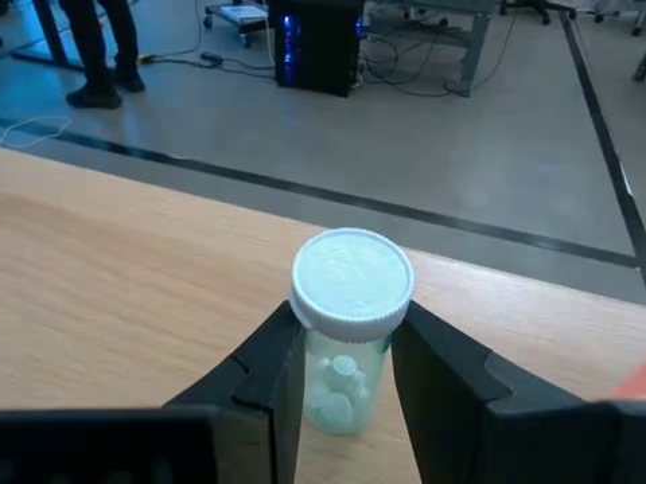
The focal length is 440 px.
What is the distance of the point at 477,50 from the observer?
8.519 ft

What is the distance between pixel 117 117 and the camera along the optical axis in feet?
7.57

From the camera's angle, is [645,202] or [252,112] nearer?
[645,202]

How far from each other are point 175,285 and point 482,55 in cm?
357.3

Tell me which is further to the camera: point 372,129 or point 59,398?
point 372,129

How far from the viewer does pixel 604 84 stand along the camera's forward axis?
2956 mm

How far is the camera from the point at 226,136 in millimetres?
2206

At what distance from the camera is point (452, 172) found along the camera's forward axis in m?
2.06

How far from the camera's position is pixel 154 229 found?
19.5 centimetres

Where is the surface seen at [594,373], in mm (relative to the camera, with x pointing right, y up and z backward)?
(94, -46, -154)

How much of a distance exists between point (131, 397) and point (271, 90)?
268.4 cm

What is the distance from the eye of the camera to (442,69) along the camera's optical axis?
2.90 m

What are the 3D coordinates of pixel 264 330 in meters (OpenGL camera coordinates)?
(-0.012, -0.018, -0.087)

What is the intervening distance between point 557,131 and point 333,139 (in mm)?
1254

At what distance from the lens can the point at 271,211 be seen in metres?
1.77

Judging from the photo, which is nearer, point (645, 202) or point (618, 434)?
point (618, 434)

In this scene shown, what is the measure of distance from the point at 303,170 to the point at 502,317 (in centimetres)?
189.3

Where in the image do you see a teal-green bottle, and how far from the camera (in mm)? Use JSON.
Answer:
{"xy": [345, 351], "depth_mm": 94}
